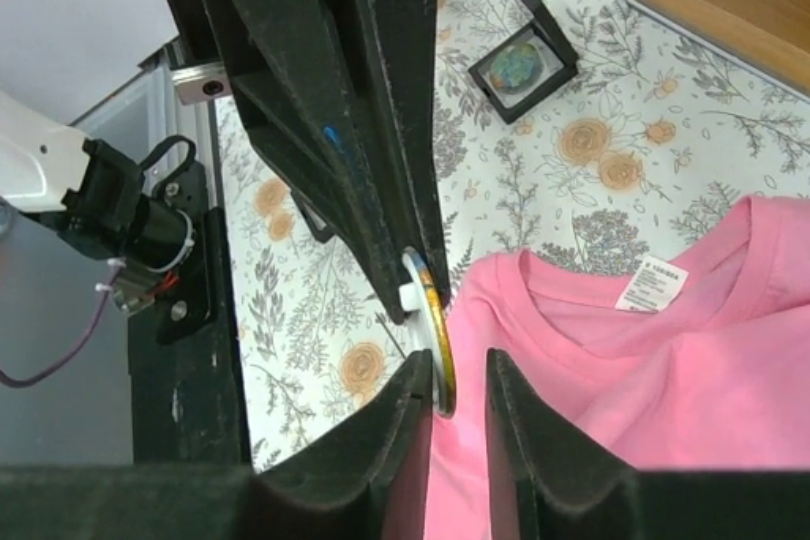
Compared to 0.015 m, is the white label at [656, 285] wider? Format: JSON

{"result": true}

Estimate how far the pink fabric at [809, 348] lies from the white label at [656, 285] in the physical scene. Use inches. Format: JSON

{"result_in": 3.7}

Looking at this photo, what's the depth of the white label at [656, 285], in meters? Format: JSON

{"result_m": 0.391}

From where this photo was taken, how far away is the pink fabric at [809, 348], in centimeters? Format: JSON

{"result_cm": 34.1}

